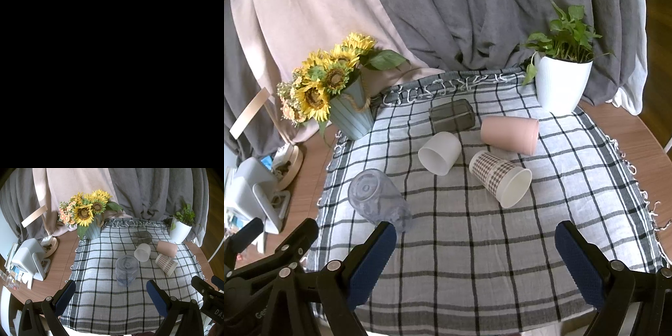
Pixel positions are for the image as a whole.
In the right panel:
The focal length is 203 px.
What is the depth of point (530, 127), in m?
0.349
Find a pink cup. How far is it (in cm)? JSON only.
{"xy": [510, 134], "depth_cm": 36.5}
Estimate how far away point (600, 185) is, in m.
0.332
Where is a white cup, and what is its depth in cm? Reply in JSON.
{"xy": [439, 153], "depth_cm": 34.4}
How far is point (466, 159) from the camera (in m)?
0.407
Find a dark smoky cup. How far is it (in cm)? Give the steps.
Pixel: (451, 119)
Endpoints: (430, 121), (474, 112)
Size in the image = sqrt((474 - 430)**2 + (121 - 112)**2) = 45 px
Actual size ~ 9.8 cm
Depth = focal length * actual size / size in the image = 203 * 9.8 / 45 = 44.2 cm
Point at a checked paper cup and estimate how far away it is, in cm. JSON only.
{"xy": [500, 178], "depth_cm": 30.0}
